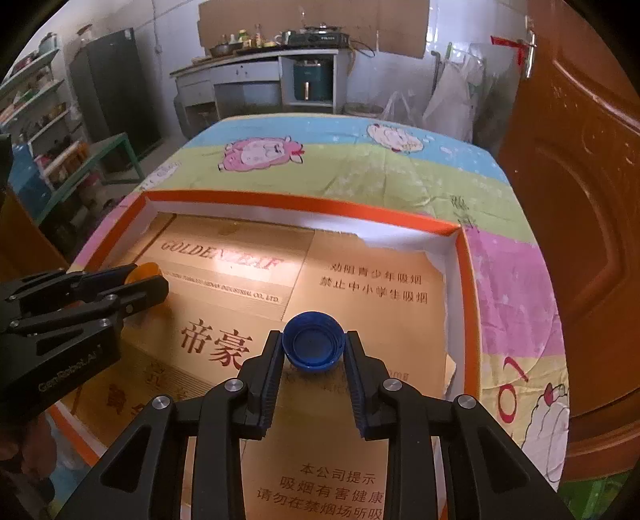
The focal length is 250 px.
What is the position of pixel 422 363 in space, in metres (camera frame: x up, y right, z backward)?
(-0.052, 0.062, -0.127)

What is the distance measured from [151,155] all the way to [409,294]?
2.690 m

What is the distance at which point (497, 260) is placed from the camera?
182 mm

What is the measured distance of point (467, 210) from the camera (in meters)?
0.222

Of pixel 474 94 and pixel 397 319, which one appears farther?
pixel 474 94

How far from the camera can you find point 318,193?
233 millimetres

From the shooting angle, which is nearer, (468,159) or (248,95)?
(468,159)

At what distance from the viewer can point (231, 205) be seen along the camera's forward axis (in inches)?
7.69

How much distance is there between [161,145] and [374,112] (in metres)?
2.118

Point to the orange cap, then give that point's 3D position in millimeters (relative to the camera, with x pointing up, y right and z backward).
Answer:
(142, 272), at (1, -122, -143)

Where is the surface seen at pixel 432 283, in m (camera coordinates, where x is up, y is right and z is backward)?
(-0.006, 0.081, -0.159)

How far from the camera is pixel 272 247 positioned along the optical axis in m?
0.187

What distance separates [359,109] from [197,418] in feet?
5.973

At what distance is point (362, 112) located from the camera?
4.548 feet

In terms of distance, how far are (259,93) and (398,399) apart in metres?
1.996

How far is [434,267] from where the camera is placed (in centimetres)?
16.7

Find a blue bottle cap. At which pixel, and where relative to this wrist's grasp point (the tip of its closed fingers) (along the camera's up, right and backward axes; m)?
[313,347], offset (-0.001, -0.002, 0.008)

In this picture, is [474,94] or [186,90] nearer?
[474,94]

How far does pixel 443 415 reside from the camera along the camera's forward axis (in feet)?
0.213
